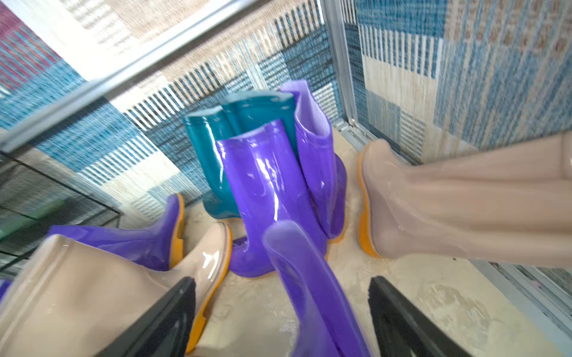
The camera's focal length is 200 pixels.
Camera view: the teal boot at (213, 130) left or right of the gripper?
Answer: left
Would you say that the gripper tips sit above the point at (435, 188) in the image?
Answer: nope
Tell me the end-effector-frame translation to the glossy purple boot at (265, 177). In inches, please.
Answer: 1.3 inches to the left; 2.7 inches down; 9.8 inches forward
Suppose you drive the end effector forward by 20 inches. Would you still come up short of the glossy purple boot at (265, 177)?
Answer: nope
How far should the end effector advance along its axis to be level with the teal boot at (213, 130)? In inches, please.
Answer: 13.2 inches
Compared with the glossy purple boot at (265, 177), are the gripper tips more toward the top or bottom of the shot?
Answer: bottom
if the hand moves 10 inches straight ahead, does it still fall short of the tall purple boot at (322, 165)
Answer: nope
